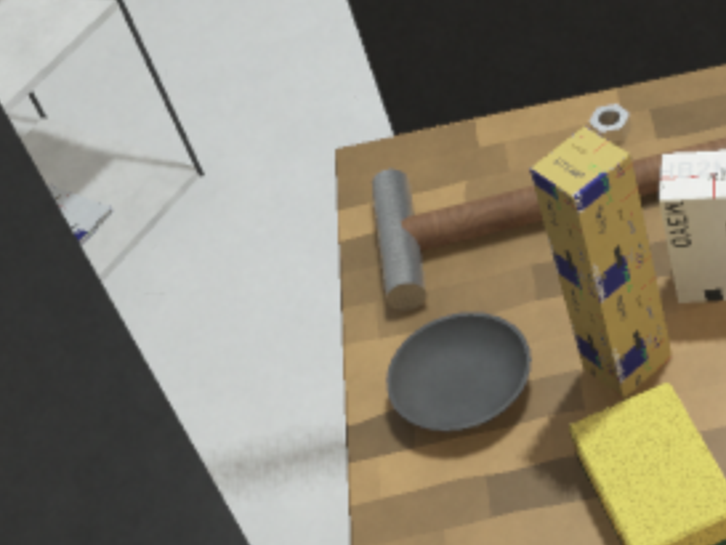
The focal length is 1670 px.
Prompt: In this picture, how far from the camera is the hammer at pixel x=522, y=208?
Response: 1127 mm

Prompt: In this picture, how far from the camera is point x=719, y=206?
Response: 989 mm

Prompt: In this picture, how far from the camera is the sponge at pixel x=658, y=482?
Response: 945 mm

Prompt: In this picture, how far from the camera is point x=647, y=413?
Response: 978 mm

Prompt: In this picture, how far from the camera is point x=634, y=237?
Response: 949 mm

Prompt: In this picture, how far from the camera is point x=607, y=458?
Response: 965 mm

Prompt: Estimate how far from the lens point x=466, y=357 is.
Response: 1077 mm

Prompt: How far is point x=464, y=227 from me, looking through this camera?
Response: 1133 mm

